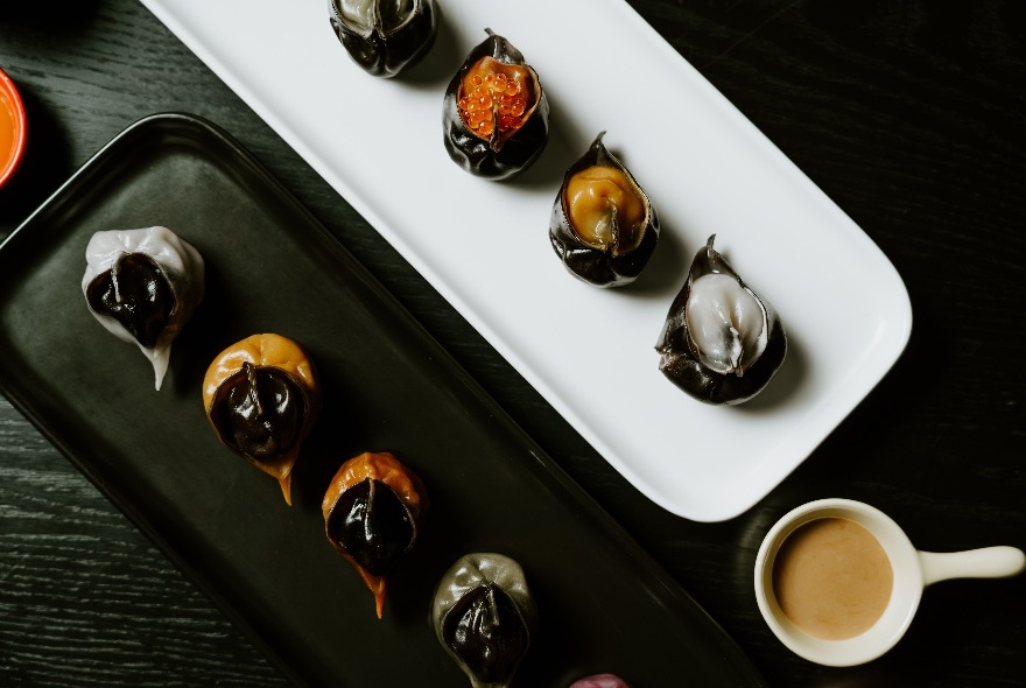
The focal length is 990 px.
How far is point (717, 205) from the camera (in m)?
0.408
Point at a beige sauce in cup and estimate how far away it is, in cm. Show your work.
Position in the image: (833, 578)
Opposite edges: (802, 525), (863, 631)
Apparent size = √((863 - 802)² + (631 - 525)²) = 122 px
Real size ≈ 4.9 cm
Depth = focal length × real size / apparent size = 990 × 4.9 / 122 = 39.8 cm
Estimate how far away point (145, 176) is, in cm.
41.1
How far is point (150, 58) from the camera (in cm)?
41.7
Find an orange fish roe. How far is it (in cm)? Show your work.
Position in the image: (493, 97)
Opposite edges: (478, 135), (507, 64)
Apparent size = √((507 - 478)² + (135 - 64)²) = 77 px
Real size ≈ 3.0 cm
Depth = focal length × real size / apparent size = 990 × 3.0 / 77 = 38.6 cm
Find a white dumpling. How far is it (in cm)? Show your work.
Position in the image: (143, 288)
Opposite edges: (124, 230), (160, 387)
Apparent size = √((160 - 124)² + (387 - 230)²) = 161 px
Real size ≈ 6.4 cm
Depth = focal length × real size / apparent size = 990 × 6.4 / 161 = 39.4 cm
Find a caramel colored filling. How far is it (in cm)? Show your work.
Position in the image: (605, 209)
Opposite edges: (580, 172), (632, 250)
Apparent size = √((632 - 580)² + (250 - 172)²) = 94 px
Real size ≈ 3.6 cm
Depth = focal length × real size / apparent size = 990 × 3.6 / 94 = 37.9 cm
